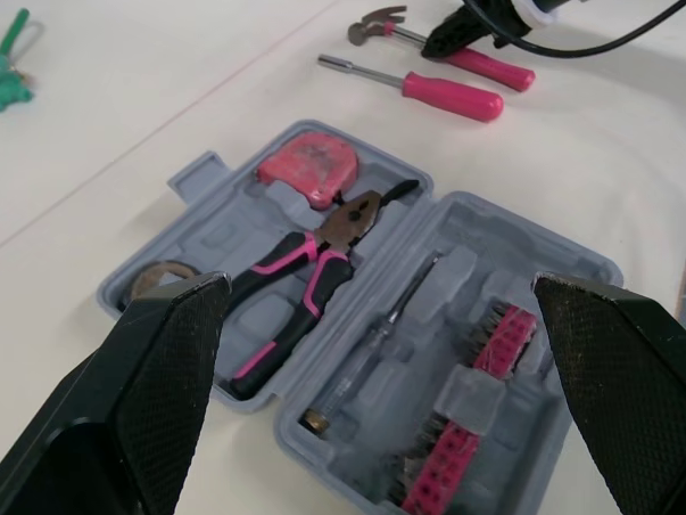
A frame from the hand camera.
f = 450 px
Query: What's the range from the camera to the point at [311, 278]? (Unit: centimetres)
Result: 26.5
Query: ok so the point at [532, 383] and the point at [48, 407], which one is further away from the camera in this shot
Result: point at [532, 383]
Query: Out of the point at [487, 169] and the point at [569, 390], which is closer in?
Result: point at [569, 390]
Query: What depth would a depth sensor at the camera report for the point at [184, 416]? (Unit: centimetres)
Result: 7.5
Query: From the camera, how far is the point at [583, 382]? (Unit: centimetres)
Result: 8.4
